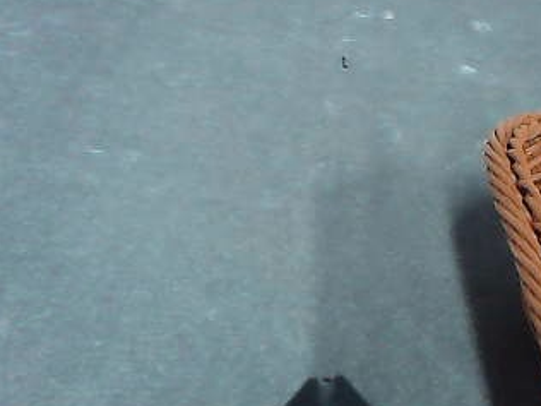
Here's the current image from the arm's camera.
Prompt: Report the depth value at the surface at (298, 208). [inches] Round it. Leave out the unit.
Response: 14

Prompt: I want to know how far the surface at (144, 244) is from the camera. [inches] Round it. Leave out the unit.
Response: 13

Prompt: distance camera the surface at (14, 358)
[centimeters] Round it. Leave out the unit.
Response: 27

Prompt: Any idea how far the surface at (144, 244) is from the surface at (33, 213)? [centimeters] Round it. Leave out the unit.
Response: 5

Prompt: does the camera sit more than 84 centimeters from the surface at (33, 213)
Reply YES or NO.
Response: NO

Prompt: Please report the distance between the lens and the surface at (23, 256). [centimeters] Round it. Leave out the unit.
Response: 32

